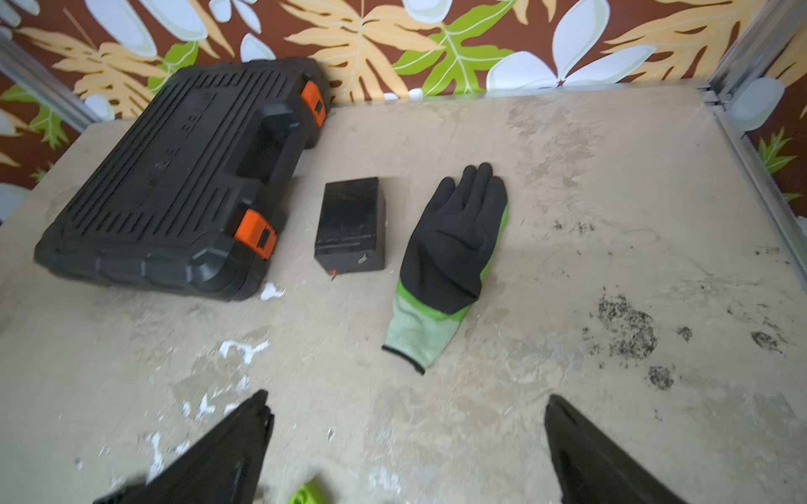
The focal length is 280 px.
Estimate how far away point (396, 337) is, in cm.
28.1
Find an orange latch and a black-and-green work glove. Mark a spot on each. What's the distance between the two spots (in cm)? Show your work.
Orange latch: at (256, 233), depth: about 33.1 cm
Black-and-green work glove: at (460, 226), depth: about 32.7 cm
Offset across the image: about 23.7 cm
Depth offset = 33.1 - 32.7 = 0.4 cm
Straight-line distance = sqrt(offset across the image^2 + depth offset^2) = sqrt(23.7^2 + 0.4^2) = 23.7 cm
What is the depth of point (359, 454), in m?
0.258
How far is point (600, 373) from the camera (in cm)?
25.8
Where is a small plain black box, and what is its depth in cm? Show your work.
Location: (349, 247)
Edges: (350, 180), (350, 271)
Size in the image = 271 - 180 = 91 px
Actual size: about 10.4 cm
Depth = focal length * actual size / size in the image = 280 * 10.4 / 91 = 32.0 cm
